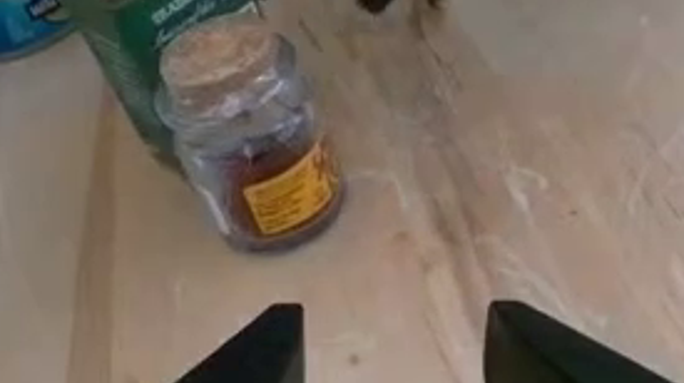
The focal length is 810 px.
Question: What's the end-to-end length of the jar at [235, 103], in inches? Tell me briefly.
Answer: Measured end to end, the jar at [235, 103] is approximately 2.6 in.

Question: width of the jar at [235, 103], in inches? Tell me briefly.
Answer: To fit around the jar at [235, 103], the fingers should spread 1.6 in.

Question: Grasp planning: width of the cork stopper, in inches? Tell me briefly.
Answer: From the image, the width of the cork stopper is estimated at 1.3 in.

